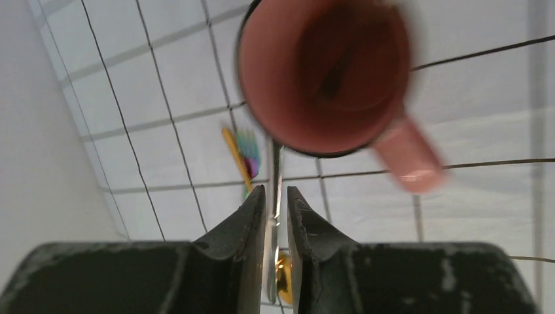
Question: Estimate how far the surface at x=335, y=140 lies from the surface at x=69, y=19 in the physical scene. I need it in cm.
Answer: 38.4 cm

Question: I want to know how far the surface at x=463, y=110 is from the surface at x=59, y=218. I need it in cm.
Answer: 52.0 cm

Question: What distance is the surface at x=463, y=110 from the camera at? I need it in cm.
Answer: 21.0 cm

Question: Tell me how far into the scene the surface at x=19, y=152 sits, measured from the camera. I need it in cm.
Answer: 37.6 cm

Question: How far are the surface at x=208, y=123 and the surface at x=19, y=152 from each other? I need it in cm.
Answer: 28.4 cm

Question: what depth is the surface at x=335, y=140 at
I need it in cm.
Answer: 14.7 cm

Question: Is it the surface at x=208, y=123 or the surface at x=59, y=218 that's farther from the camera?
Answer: The surface at x=59, y=218

